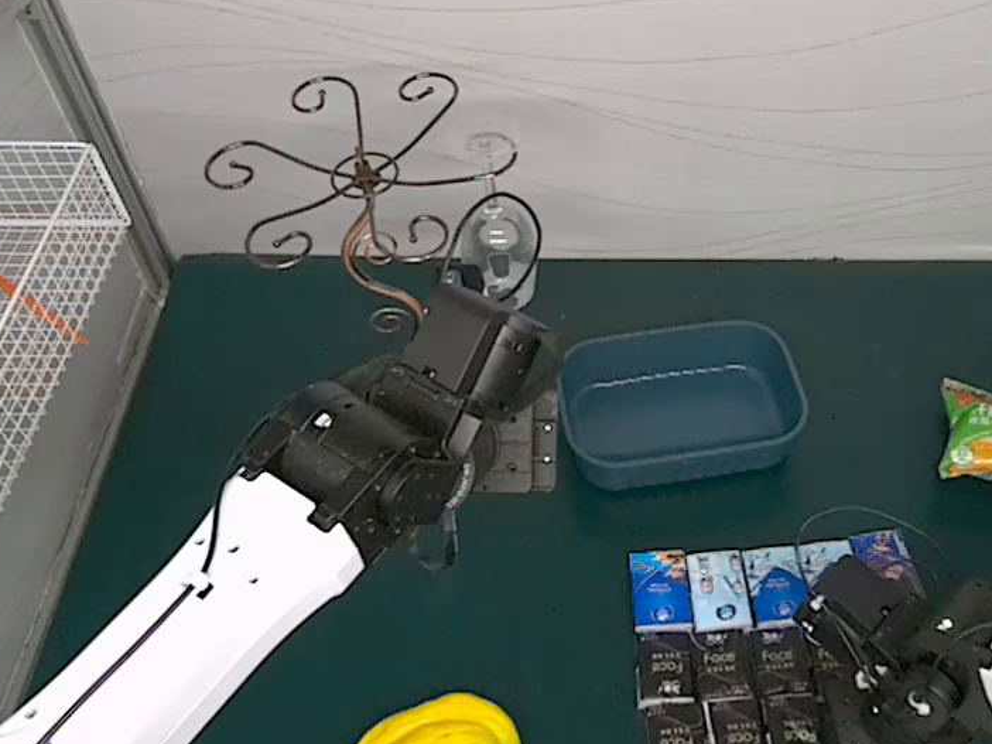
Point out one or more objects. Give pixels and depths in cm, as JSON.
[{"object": "dark blue tissue pack", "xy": [659, 579], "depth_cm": 94.4}, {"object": "black tissue pack on edge", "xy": [677, 736], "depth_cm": 85.6}, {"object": "black Face pack in box", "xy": [792, 723], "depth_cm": 86.5}, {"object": "tilted black Face pack", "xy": [739, 729], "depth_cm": 86.3}, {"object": "teal storage box", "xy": [662, 406], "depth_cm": 110.5}, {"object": "yellow banana bunch", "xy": [443, 737], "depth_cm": 81.7}]
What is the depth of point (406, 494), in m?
0.494
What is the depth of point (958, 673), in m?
0.603
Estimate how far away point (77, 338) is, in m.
0.744
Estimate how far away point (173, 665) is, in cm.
43.6
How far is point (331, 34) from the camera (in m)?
1.036
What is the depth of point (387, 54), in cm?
105.3
